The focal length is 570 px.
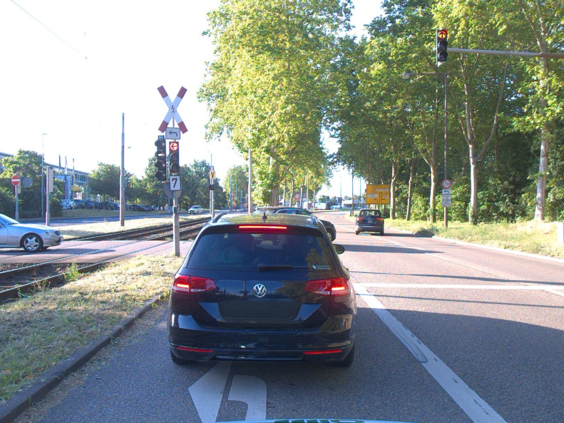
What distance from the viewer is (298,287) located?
4.74 meters

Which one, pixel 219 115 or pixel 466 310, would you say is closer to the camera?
pixel 466 310

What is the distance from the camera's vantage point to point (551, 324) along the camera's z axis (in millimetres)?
7698

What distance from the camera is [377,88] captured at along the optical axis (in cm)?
4770

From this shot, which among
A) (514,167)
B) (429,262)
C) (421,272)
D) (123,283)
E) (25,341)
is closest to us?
(25,341)

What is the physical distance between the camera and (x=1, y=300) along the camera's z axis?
977 cm

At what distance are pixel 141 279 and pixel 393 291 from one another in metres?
4.75

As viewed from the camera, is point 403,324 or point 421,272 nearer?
point 403,324

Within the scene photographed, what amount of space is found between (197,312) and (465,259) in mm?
14814

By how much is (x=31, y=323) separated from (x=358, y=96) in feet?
166

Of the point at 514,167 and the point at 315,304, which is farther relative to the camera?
the point at 514,167

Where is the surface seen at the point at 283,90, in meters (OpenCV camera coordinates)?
(0.11, -6.98, 34.41)

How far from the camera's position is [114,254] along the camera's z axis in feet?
59.4

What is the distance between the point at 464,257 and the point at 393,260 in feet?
9.61

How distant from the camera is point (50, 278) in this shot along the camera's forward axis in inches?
526

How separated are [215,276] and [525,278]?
10.5 metres

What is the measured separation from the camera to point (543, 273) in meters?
14.3

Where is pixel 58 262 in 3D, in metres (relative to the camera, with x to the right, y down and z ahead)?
(-6.10, 1.32, 15.64)

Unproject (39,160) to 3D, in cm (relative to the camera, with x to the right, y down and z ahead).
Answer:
(-3112, -622, 7332)

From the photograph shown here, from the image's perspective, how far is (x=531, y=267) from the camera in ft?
51.9

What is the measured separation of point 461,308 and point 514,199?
44916 mm

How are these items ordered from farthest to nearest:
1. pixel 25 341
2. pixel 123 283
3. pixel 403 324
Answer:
pixel 123 283
pixel 403 324
pixel 25 341

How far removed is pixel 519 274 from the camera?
1399 cm
